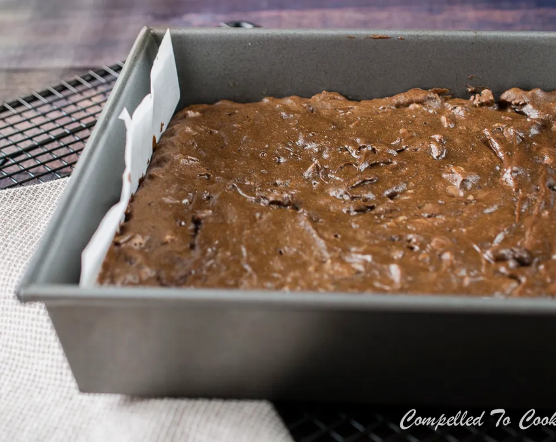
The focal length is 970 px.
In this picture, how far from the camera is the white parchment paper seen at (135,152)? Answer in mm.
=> Maybe 462 mm.
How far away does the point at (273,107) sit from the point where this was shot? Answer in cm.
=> Looks like 52.4 cm.
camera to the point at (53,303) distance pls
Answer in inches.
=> Roughly 14.9 in.
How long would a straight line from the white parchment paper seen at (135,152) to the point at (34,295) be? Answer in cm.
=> About 11.0 cm.
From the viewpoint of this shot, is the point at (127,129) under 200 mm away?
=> No
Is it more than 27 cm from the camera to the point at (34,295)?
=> Yes
